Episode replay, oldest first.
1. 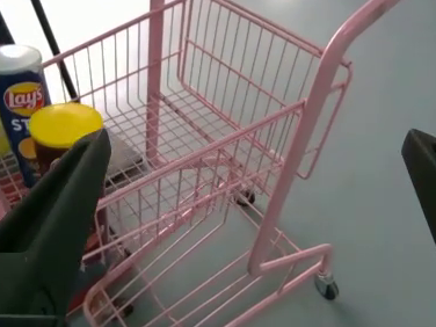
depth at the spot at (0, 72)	0.446 m
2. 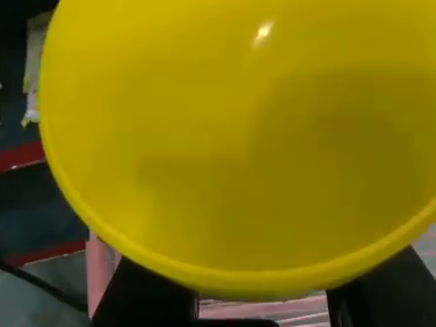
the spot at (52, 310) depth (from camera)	1.020 m
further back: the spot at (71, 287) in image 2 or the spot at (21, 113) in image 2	the spot at (71, 287) in image 2
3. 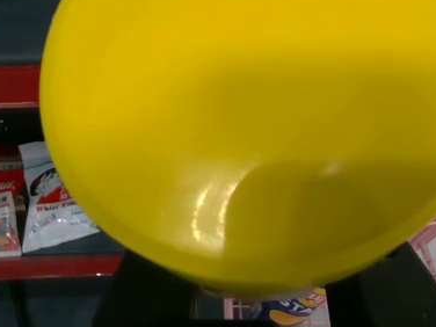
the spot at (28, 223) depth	0.695 m
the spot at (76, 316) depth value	1.014 m
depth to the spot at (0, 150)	0.815 m
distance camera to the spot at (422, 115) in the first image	1.650 m
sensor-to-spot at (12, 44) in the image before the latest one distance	0.739 m
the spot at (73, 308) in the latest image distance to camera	1.023 m
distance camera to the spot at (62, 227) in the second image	1.014 m
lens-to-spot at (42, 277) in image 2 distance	1.061 m
